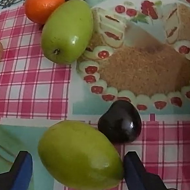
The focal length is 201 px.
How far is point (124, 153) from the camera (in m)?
0.128
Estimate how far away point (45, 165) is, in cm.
11.4
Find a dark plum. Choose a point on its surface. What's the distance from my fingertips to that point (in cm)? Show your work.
Where the fingertips would meet: at (77, 159), depth: about 12.9 cm
Dark plum: at (120, 120), depth: about 11.5 cm
Ahead = object depth - fingertip depth = 11.5 - 12.9 = -1.4 cm
Right of the fingertips: about 2.5 cm
Down from the fingertips: about -2.7 cm
Total distance = sqrt(ahead^2 + right^2 + down^2) = sqrt((-1.4)^2 + 2.5^2 + (-2.7)^2) = 3.9 cm
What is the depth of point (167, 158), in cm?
11.9
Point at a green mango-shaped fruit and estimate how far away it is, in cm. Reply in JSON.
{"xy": [81, 155], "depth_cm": 10.3}
